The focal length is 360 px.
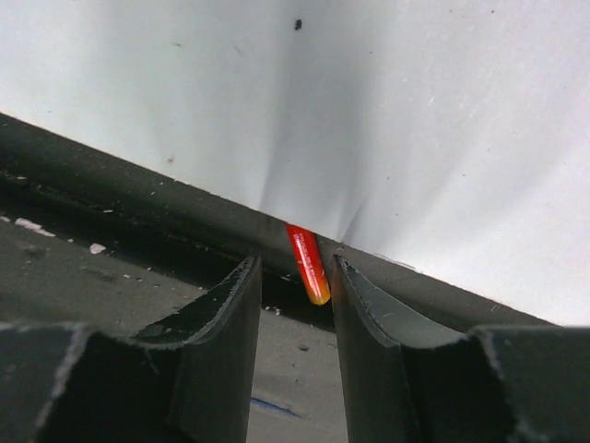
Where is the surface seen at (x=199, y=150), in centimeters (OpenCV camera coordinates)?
(-3.4, -2.5, 12.4)

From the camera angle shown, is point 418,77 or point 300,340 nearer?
point 418,77

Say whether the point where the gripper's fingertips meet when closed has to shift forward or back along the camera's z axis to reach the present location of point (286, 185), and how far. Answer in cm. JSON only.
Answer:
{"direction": "back", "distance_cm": 2.1}

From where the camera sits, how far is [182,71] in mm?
112

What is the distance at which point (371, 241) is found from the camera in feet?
0.452

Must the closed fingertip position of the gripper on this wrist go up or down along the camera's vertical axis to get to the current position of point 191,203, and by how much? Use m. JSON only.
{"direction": "up", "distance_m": 0.025}

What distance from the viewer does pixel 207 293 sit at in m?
0.104

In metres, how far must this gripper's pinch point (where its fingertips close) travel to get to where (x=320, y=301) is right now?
0.023

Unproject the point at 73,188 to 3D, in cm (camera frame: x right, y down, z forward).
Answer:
(-9.1, -1.4, 14.4)

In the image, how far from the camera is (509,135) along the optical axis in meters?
0.114

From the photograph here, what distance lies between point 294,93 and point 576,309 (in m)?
0.143

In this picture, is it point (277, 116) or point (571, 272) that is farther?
point (571, 272)

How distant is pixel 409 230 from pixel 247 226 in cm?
6.3

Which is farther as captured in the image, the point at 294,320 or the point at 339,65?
the point at 294,320

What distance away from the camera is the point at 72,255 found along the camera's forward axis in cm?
14.8

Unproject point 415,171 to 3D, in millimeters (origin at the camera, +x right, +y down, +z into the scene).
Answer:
(39, -18, 122)

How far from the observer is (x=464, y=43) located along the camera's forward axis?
10.2 cm

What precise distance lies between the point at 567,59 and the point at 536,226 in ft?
0.183

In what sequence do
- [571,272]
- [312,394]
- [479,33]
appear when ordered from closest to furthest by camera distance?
[479,33] < [571,272] < [312,394]

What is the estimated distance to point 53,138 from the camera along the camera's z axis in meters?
0.133

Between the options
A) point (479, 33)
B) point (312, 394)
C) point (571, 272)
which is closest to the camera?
point (479, 33)

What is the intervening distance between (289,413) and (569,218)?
0.155m

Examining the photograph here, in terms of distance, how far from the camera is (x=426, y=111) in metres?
0.112

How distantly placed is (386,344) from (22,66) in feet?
0.448

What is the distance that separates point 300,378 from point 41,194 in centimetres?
14.0

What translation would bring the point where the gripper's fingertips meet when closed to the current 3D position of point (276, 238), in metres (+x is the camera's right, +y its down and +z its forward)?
(-0.008, -0.011, 0.000)

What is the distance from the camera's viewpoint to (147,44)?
108mm
